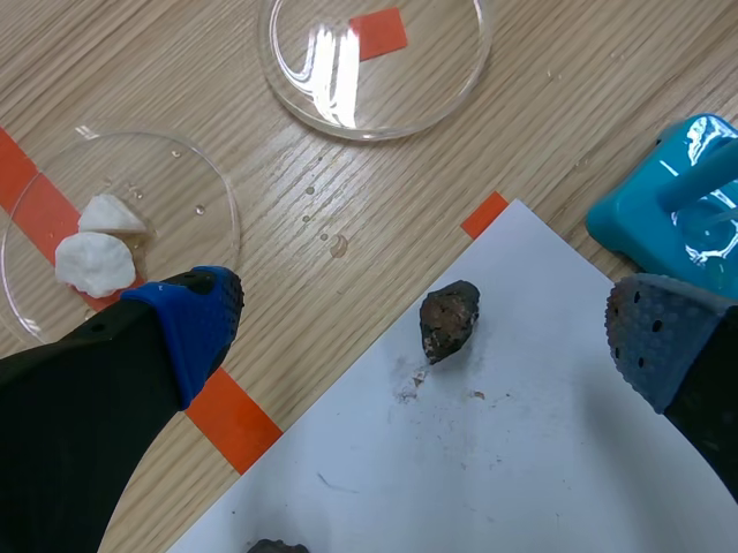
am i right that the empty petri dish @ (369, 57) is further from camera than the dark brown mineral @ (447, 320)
Yes.
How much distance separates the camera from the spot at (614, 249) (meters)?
0.161 m.
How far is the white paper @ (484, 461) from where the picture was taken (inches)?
5.9 in.
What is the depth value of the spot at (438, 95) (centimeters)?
17.5 cm.
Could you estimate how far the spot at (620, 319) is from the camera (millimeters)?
101 mm.
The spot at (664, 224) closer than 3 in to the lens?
No.
